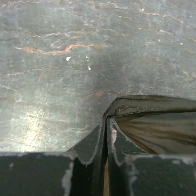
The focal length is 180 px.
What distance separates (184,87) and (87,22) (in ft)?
0.882

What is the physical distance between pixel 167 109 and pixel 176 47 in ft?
0.498

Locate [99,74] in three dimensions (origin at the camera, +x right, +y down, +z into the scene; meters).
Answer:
(0.003, -0.049, 0.376)

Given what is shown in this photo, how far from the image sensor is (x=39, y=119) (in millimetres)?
354

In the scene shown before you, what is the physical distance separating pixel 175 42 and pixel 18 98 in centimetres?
36.7

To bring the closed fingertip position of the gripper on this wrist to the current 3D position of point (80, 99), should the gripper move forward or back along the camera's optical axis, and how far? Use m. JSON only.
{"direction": "forward", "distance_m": 0.219}

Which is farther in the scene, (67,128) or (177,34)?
(177,34)

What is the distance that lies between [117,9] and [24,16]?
194mm

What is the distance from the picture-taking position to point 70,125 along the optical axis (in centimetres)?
36.4

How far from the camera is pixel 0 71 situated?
343 millimetres

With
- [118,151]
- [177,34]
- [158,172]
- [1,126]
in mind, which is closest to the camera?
[158,172]

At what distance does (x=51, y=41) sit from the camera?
1.181 ft

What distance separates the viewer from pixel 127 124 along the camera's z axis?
370 millimetres

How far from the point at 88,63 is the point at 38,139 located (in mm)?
183

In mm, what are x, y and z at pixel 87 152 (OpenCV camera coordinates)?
(-5, 24, 77)

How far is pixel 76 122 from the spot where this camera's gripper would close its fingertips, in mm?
225

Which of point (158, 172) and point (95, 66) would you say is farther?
point (95, 66)

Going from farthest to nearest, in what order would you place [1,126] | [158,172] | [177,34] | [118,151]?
[177,34], [1,126], [118,151], [158,172]

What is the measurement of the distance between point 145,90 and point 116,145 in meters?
0.327

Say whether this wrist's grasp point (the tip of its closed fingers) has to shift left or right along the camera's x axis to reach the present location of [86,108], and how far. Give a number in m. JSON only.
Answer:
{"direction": "left", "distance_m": 0.030}

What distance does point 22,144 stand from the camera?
0.348 meters

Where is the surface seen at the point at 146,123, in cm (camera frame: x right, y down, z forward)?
(10.5, 5.5, 37.3)

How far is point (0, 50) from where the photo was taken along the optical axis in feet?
1.127

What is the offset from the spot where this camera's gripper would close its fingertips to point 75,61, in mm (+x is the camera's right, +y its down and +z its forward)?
(-53, -94, 219)

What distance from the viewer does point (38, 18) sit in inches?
14.03

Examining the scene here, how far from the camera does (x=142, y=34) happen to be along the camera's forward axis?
15.54 inches
